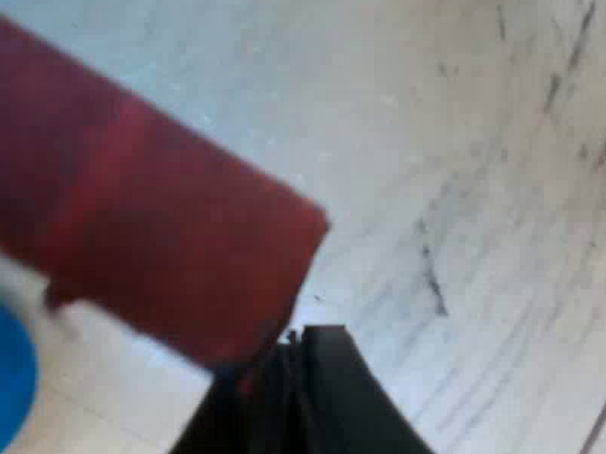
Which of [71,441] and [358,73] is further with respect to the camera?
[358,73]

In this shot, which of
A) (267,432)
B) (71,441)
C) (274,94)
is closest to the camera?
(267,432)

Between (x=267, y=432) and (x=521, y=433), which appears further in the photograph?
(x=521, y=433)

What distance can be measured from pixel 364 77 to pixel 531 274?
85mm

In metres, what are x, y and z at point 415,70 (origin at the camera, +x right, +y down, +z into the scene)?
(0.037, -0.051, 0.301)

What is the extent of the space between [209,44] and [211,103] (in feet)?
0.061

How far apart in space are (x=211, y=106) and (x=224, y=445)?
205 millimetres

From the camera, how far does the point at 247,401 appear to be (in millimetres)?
96

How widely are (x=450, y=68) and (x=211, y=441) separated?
235mm

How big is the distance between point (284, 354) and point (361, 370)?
0.010m

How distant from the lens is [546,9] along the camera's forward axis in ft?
1.033

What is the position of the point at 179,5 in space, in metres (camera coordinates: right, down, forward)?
(-0.038, -0.069, 0.282)

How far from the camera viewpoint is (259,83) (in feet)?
0.944

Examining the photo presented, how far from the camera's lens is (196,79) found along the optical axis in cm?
28.2

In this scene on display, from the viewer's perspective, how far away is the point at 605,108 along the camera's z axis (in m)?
0.318

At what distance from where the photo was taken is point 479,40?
1.010 ft

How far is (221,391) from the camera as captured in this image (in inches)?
3.90

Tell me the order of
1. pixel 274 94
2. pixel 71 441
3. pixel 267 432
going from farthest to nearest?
pixel 274 94, pixel 71 441, pixel 267 432

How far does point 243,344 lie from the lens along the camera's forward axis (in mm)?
106

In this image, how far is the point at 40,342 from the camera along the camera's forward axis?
0.266 m

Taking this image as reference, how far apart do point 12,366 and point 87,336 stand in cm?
2.6

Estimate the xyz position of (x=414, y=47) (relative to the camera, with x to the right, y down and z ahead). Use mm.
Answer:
(37, -59, 302)

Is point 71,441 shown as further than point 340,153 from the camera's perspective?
No
